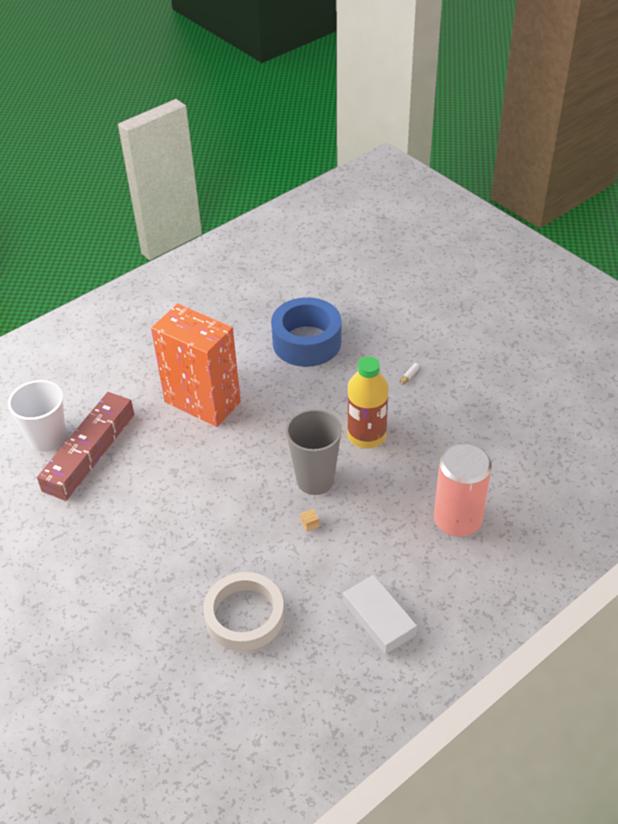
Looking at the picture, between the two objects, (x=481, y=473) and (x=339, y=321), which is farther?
(x=339, y=321)

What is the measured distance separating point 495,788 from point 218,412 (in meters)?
0.71

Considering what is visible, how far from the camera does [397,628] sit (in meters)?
1.25

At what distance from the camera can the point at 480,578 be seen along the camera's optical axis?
4.339 ft

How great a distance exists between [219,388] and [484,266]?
1.840 ft

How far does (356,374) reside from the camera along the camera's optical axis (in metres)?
1.41

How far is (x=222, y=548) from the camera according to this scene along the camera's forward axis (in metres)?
1.36

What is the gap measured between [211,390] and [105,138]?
2.36 meters

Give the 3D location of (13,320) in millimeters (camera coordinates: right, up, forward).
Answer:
(-848, 262, 2913)

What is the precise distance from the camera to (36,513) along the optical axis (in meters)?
1.41

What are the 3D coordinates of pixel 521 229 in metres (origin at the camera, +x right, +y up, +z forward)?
(0.381, 0.327, 1.821)

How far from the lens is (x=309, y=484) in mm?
1402

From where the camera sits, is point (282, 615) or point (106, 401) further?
point (106, 401)

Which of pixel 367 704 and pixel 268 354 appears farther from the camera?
pixel 268 354

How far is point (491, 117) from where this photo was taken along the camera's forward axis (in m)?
3.59

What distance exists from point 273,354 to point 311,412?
0.26m

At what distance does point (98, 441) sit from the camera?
145.7 cm
